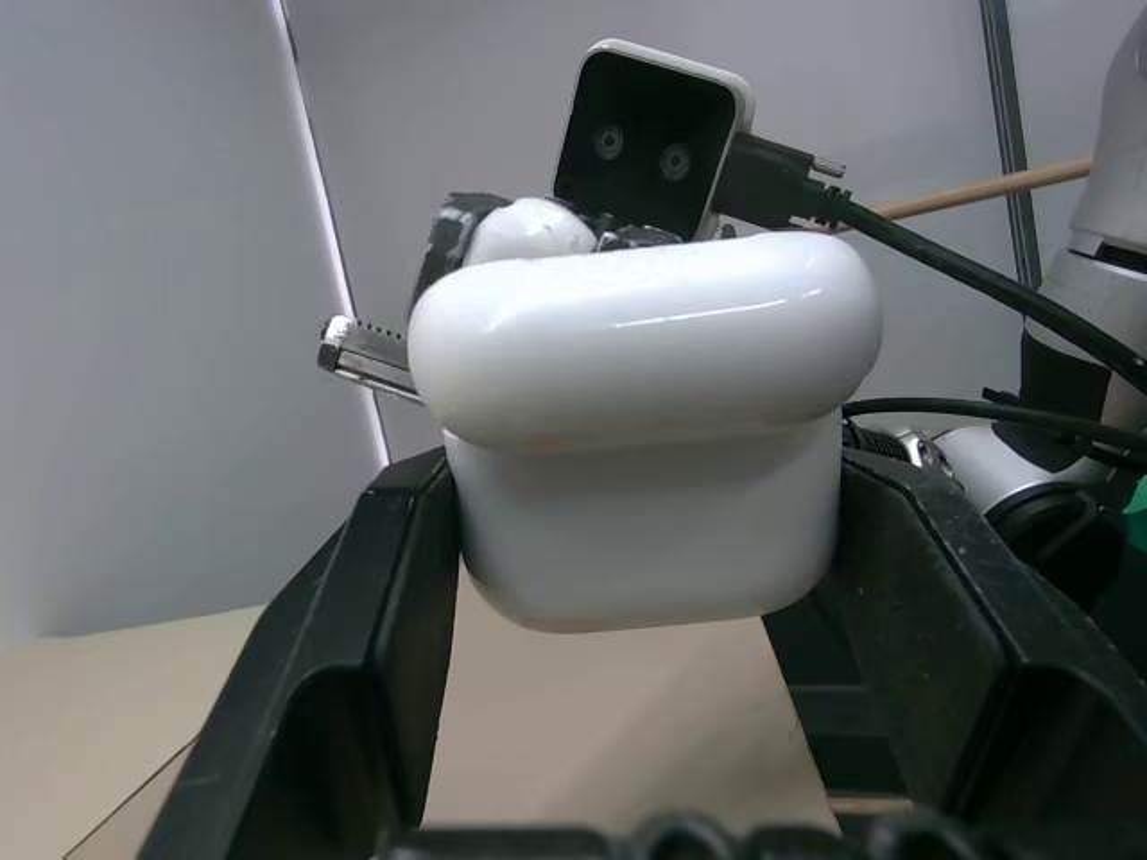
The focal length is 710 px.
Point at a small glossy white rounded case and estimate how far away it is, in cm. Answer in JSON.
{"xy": [635, 404], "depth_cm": 7.3}
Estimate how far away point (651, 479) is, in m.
0.084
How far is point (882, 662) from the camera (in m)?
0.076
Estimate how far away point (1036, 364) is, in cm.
28.6
